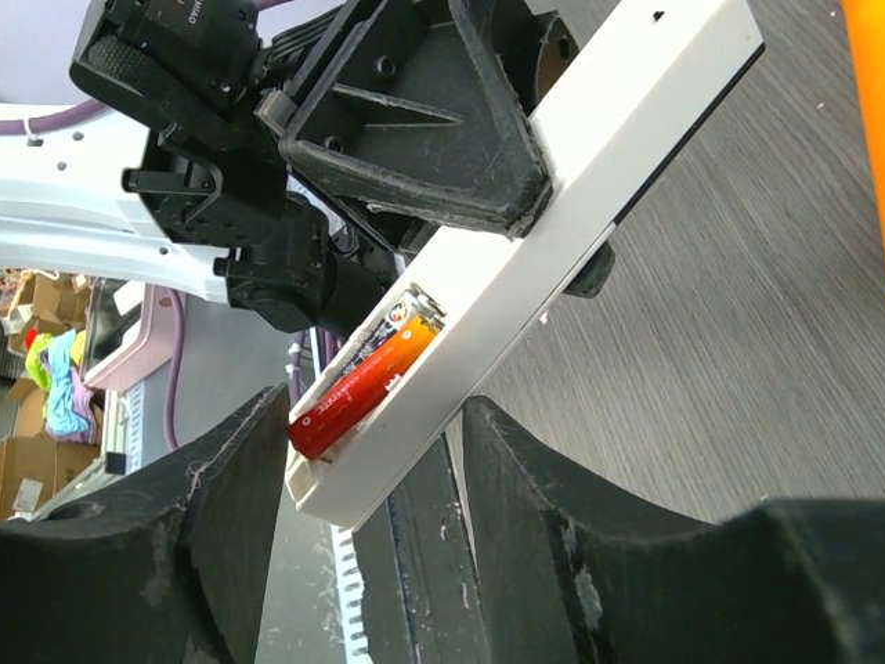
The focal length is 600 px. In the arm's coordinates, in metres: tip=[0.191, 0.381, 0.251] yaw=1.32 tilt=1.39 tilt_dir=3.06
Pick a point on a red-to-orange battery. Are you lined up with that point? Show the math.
Red-to-orange battery: pixel (356, 394)
Where the gripper would land, going straight down: (689, 511)
Offset right in the image ≈ 0.005 m (as if seen from straight overhead; perspective puts the point's pixel left of the landing spot)
Offset up in the image ≈ -0.002 m
Image right, in the arm's axes = (cos(yaw), sin(yaw)) = (cos(1.32), sin(1.32)) = (0.248, 0.969)
Image up, in the arm's axes = (-sin(yaw), cos(yaw)) = (-0.969, 0.248)
Move = offset right * image right + offset up * image up = 0.005 * (0.248, 0.969) + (-0.002) * (-0.969, 0.248) = (0.003, 0.004) m
New position = tip + move = (0.191, 0.381) + (0.003, 0.004) = (0.194, 0.385) m
Length of the move = sqrt(0.003^2 + 0.004^2) = 0.005 m
Lined up (within 0.02 m)? 0.005 < 0.02, so yes
